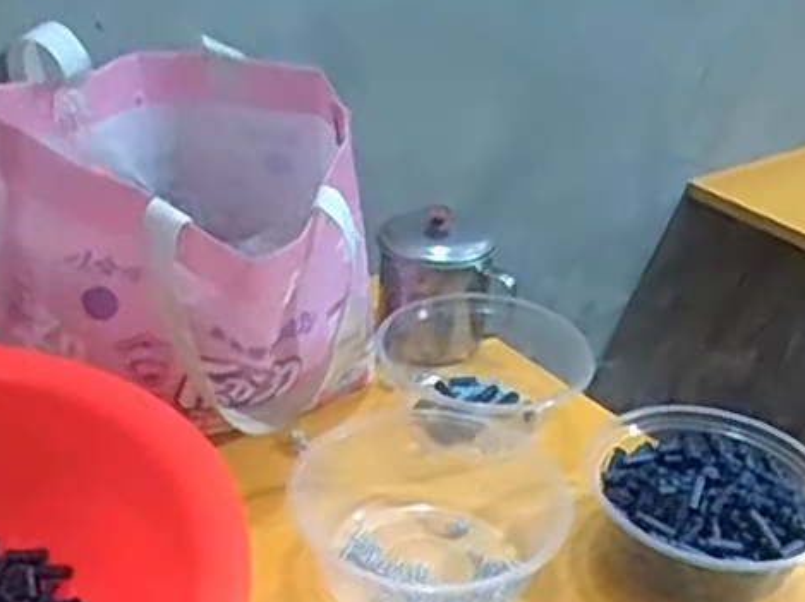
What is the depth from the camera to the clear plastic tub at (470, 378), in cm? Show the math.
Edge pixels: (376, 368), (595, 368)
True size across the line of sight ≈ 14.6 cm
Apparent size = 595 - 376 = 219 px
Focal length ≈ 1030 px
Depth = focal length * true size / apparent size = 1030 * 14.6 / 219 = 68.7 cm
